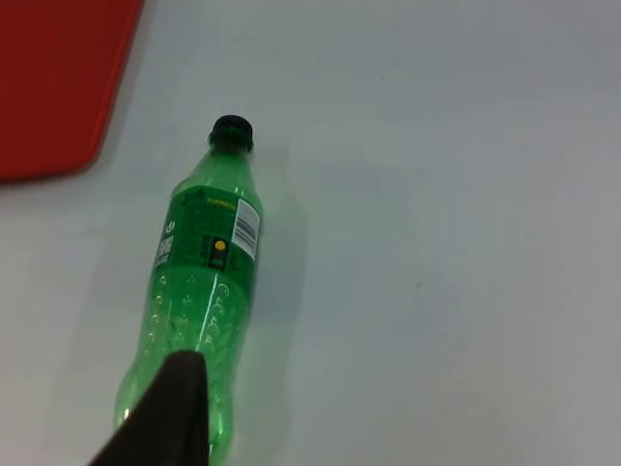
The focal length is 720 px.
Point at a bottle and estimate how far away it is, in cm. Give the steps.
Pixel: (201, 276)
Opposite edges: (151, 280), (252, 294)
Span in the image = sqrt((252 - 151)**2 + (294 - 280)**2) = 102 px
Real span ~ 5.9 cm
Distance from the camera = focal length * real span / span in the image = 720 * 5.9 / 102 = 41.6 cm
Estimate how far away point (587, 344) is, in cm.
42.7
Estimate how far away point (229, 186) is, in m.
0.446
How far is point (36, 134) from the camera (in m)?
0.564
